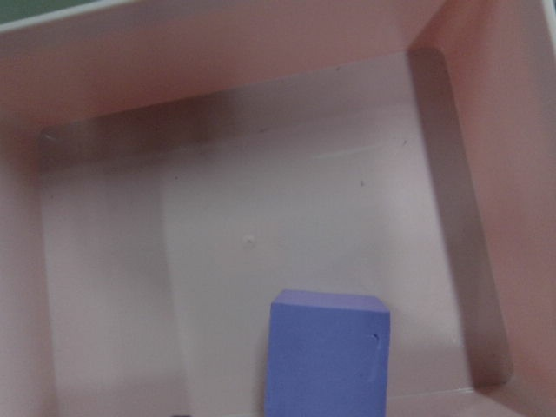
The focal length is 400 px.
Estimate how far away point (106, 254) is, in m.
0.285
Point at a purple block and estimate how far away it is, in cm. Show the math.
Location: (328, 339)
Edge pixels: (268, 353), (388, 359)
Span in the image = sqrt((388 - 268)^2 + (359 - 353)^2) = 120 px
Actual span: about 6.0 cm
Depth = focal length * actual span / span in the image = 400 * 6.0 / 120 = 20.0 cm
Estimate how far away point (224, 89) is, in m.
0.289
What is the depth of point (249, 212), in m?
0.276
